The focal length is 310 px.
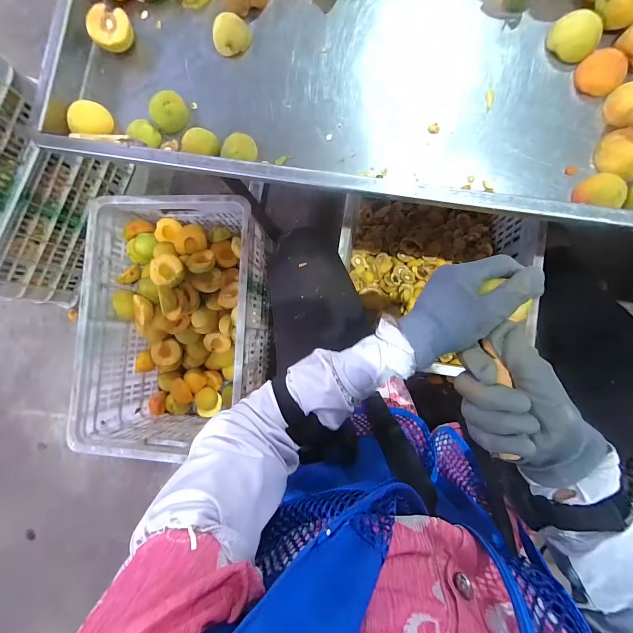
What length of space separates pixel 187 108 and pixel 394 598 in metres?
0.65

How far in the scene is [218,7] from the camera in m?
0.51

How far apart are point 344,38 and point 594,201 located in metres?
0.43

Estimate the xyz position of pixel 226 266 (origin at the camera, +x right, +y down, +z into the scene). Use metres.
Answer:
(-0.214, -0.119, 0.737)

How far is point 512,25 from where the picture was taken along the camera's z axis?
1.475 ft

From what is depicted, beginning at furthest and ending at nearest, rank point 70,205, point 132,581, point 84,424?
point 70,205, point 84,424, point 132,581

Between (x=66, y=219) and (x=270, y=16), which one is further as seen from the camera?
(x=66, y=219)

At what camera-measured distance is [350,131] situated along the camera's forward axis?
0.47m

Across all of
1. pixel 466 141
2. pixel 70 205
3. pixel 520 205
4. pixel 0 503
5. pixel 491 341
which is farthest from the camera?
pixel 0 503

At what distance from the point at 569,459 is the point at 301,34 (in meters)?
0.65

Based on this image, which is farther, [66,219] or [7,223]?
[66,219]

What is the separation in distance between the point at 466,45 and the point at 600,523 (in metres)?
0.61

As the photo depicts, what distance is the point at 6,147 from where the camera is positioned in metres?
0.65

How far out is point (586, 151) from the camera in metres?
0.43

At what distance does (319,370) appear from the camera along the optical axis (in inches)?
12.37

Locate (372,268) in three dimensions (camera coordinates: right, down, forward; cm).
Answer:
(13.1, -11.2, 72.2)

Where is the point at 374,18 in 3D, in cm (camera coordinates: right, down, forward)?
(9.0, -45.7, 47.4)

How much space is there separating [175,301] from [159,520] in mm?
520

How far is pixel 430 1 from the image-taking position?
18.56 inches

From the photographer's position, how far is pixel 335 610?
6.45 inches

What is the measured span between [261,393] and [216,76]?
50.9cm

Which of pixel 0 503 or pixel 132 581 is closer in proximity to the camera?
pixel 132 581

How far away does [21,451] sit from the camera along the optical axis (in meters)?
0.95
